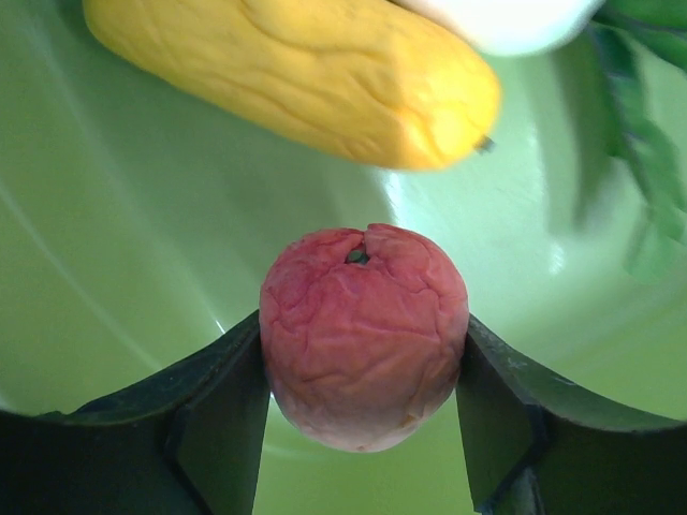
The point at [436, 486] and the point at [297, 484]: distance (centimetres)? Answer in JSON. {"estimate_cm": 5.6}
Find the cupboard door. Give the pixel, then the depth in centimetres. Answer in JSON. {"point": null, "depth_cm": null}
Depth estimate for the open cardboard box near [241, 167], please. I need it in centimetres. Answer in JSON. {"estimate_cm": null}
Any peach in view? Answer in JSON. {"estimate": true}
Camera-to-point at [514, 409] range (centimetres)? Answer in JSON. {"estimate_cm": 8.0}
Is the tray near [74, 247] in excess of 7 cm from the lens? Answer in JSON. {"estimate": true}
